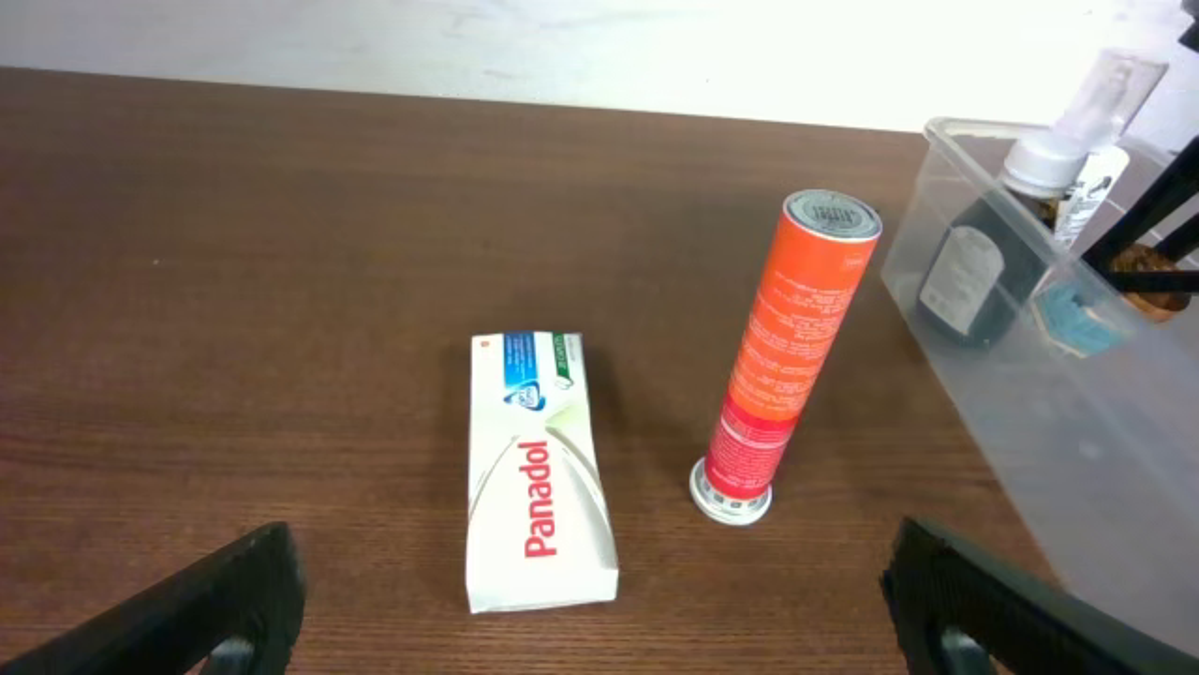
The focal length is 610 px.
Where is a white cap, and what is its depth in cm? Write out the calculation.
Pixel: (1046, 158)
Opposite edges: (1033, 196), (1054, 134)
Span in pixels = sqrt((1054 - 1033)^2 + (196 - 134)^2) = 65 px
Actual span ≈ 3.4 cm
Distance from the camera = focal length * actual span / span in pixels = 610 * 3.4 / 65 = 31.9 cm
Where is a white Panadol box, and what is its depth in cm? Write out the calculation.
Pixel: (538, 527)
Opposite edges: (471, 473), (596, 467)
Span in pixels = sqrt((596 - 471)^2 + (473 - 467)^2) = 125 px
Actual span ≈ 4.7 cm
Distance from the camera = focal length * actual span / span in pixels = 610 * 4.7 / 125 = 22.9 cm
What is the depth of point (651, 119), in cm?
55.8
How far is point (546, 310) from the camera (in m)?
0.344
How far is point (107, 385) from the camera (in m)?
0.277
